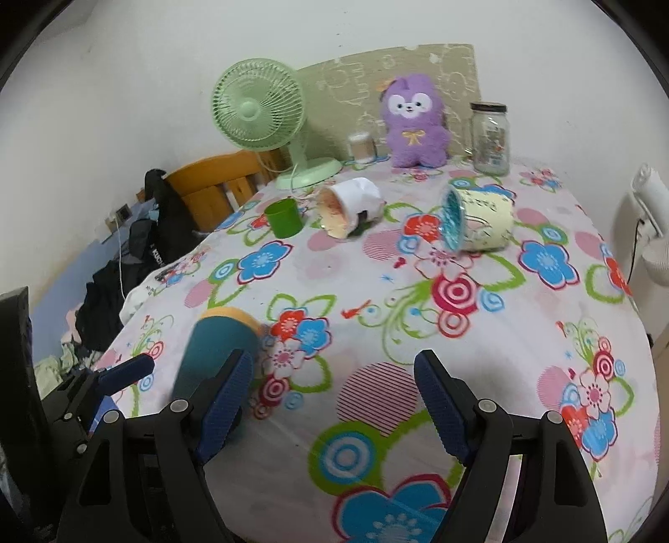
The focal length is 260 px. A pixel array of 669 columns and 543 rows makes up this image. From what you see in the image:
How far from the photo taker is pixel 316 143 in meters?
0.63

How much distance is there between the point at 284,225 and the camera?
14.68 inches

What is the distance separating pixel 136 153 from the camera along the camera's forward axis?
2.844 feet

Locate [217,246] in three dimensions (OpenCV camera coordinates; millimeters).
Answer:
(-215, -74, 443)

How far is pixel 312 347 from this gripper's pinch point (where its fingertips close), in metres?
0.10

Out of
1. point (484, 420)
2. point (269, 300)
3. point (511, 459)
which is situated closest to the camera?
point (484, 420)

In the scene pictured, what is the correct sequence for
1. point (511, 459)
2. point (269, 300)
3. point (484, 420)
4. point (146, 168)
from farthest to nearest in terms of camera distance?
1. point (146, 168)
2. point (269, 300)
3. point (511, 459)
4. point (484, 420)

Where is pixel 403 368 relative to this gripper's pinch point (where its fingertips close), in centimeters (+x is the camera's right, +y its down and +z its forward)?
(5.3, 2.6, 5.6)

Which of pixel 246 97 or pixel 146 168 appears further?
pixel 146 168

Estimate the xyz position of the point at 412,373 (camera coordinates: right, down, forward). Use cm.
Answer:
(6.0, 6.6, 18.0)

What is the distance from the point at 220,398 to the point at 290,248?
29.3 centimetres

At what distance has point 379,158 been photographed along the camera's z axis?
58.4cm

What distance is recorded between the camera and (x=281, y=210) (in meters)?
0.39

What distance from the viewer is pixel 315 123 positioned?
58.6 centimetres

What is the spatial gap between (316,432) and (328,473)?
0.03 metres

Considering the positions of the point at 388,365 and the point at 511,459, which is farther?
the point at 388,365

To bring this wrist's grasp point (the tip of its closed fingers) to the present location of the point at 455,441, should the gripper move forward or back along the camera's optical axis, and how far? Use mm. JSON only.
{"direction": "back", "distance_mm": 61}

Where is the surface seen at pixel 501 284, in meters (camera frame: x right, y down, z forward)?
(0.164, -0.002, 0.211)

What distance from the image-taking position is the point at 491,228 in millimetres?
215

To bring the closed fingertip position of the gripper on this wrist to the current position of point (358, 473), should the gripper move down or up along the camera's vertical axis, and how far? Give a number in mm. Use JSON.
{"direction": "down", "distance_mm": 86}

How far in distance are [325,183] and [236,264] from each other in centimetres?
28.5

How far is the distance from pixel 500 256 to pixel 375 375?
0.19 m

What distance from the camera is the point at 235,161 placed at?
711mm

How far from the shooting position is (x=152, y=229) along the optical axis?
79.6 cm

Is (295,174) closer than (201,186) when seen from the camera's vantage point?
Yes

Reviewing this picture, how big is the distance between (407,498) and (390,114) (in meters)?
0.60

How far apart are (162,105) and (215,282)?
90.1cm
